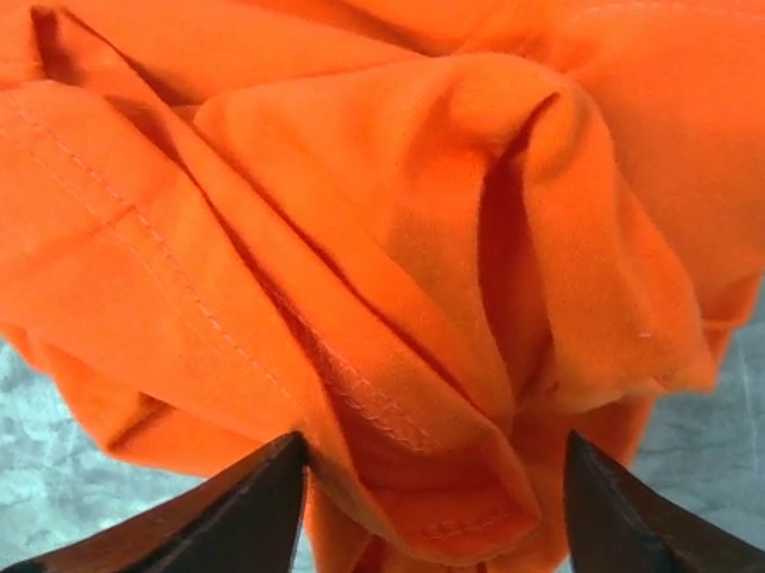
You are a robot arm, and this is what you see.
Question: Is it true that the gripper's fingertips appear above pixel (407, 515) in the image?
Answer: yes

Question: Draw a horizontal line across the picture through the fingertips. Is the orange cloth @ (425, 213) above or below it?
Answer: above

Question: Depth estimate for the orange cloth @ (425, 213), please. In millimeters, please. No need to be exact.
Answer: 111

